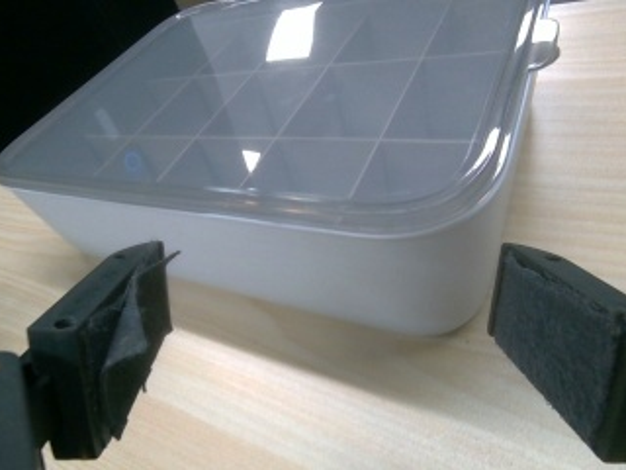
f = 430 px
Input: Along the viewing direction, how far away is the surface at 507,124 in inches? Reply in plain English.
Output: Roughly 6.4 inches.
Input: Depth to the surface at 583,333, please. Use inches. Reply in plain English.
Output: It's roughly 2.9 inches from the lens.
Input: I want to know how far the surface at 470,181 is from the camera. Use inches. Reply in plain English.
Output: Looks like 5.9 inches.
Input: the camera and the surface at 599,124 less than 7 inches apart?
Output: No
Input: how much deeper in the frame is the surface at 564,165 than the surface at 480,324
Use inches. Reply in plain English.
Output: 2.0 inches, approximately.
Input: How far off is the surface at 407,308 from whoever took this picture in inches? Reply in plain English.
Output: 7.3 inches.
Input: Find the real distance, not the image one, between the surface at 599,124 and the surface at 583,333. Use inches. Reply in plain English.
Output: Roughly 9.8 inches.
